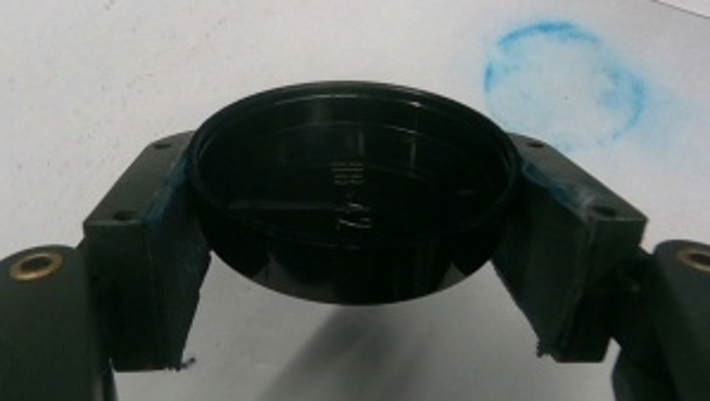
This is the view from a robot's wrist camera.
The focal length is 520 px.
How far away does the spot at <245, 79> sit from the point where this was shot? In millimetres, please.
It's 175 millimetres away.
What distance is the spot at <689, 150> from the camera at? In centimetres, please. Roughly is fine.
Close to 15 centimetres.
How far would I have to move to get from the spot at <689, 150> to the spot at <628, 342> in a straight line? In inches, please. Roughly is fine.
Somewhere around 4 inches.
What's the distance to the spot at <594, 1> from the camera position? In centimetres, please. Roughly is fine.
It's roughly 18 centimetres from the lens.
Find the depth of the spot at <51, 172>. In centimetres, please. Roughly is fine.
Depth: 16 centimetres.
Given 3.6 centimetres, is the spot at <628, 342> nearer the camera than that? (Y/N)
N
